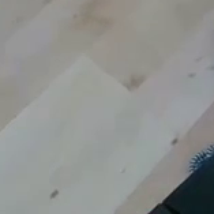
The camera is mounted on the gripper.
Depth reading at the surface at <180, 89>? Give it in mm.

Its depth is about 313 mm.

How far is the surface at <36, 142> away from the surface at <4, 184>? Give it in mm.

I get 32 mm.

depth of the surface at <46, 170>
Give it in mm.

About 311 mm from the camera.

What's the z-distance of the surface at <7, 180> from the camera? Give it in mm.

Looks like 313 mm.

